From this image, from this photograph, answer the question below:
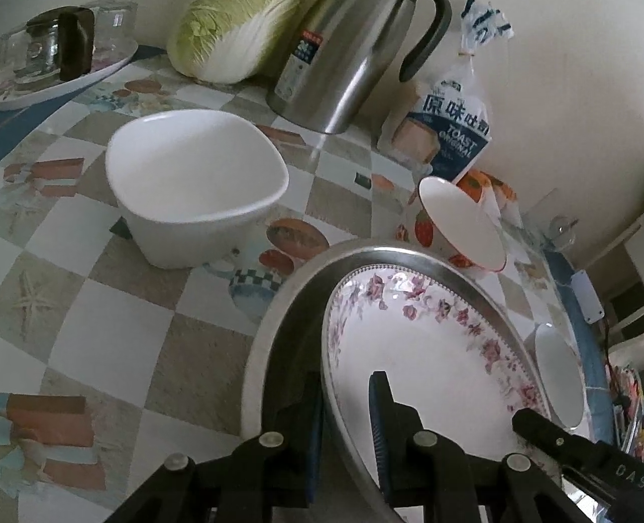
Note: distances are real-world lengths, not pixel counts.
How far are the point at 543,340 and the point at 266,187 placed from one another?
0.305 m

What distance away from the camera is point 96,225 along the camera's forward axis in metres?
0.178

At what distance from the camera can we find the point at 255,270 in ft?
0.707

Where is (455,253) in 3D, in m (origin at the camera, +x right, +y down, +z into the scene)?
(0.105, -0.008, 0.229)

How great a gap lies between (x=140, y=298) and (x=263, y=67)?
0.365m

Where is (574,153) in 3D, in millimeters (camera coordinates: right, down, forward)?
(495, -240, 437)

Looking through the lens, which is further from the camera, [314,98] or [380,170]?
[380,170]

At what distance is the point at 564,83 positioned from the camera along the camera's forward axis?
34.7 cm

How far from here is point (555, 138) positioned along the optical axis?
42.9cm

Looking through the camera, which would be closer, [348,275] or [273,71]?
[348,275]

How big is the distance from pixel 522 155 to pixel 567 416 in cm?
47.1

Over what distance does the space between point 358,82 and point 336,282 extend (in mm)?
303

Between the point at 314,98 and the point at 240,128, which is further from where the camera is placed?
the point at 314,98

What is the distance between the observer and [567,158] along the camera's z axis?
0.449 m

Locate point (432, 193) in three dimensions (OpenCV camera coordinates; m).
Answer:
(0.110, -0.071, 0.292)

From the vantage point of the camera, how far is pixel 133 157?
17.2 cm

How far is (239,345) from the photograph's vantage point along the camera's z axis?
177 millimetres

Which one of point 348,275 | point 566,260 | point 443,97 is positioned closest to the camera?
point 348,275

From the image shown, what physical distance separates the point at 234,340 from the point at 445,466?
0.145 meters

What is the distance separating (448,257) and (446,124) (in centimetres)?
22.4

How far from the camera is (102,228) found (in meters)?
0.180

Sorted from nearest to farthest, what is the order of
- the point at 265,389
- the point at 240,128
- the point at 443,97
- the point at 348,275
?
the point at 265,389, the point at 348,275, the point at 240,128, the point at 443,97

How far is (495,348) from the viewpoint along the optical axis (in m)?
0.190
